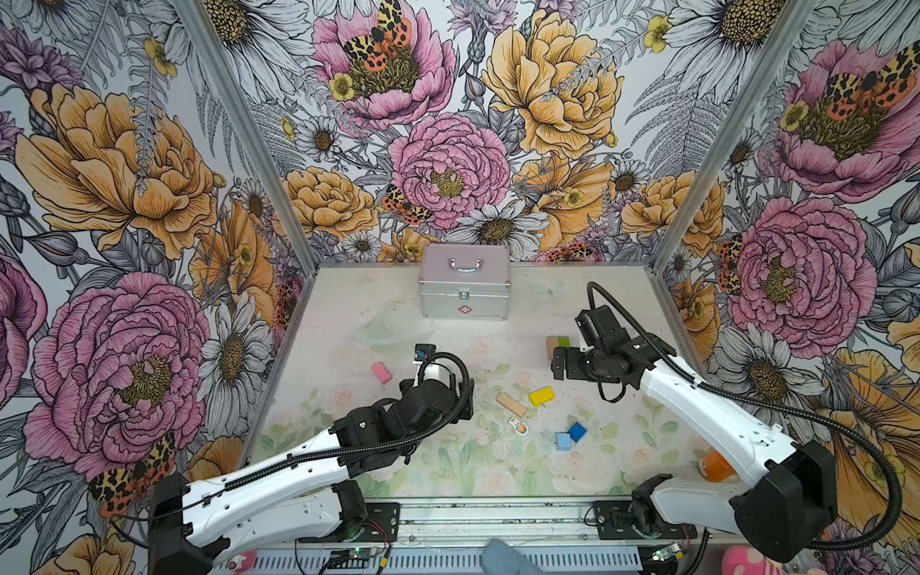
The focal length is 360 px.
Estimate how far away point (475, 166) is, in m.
1.005
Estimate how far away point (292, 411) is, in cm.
91.4
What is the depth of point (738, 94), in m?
0.862
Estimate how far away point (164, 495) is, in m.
0.426
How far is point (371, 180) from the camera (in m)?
1.028
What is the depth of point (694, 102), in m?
0.880
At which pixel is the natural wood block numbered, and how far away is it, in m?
(514, 406), 0.913 m
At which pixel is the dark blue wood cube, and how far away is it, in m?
(577, 431), 0.860 m
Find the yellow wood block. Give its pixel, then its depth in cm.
(545, 396), 93.6 cm
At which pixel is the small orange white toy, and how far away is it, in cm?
(521, 428), 87.0 cm
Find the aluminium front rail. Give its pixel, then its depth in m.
(561, 535), 0.748 m
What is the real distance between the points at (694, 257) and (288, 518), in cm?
118.7
